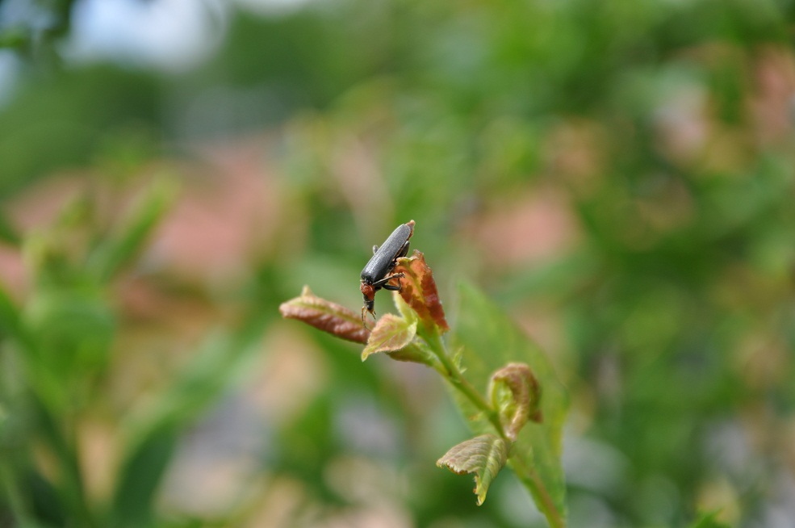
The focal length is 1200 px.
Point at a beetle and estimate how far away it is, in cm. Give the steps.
Location: (384, 266)
Edges: (361, 323), (409, 220)
Apparent size = √((409 - 361)² + (323 - 220)²) = 114 px
Actual size ≈ 1.5 cm
Depth = focal length × actual size / apparent size = 1200 × 1.5 / 114 = 15.8 cm
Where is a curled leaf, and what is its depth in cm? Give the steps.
Location: (325, 316)
Edges: (285, 301), (369, 333)
Apparent size = √((369 - 285)² + (333 - 301)²) = 90 px
Actual size ≈ 1.1 cm
Depth = focal length × actual size / apparent size = 1200 × 1.1 / 90 = 14.7 cm
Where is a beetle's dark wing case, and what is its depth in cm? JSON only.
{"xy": [386, 253], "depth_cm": 15.9}
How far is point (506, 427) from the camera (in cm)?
15.2
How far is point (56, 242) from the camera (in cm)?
22.9
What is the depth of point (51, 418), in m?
0.23
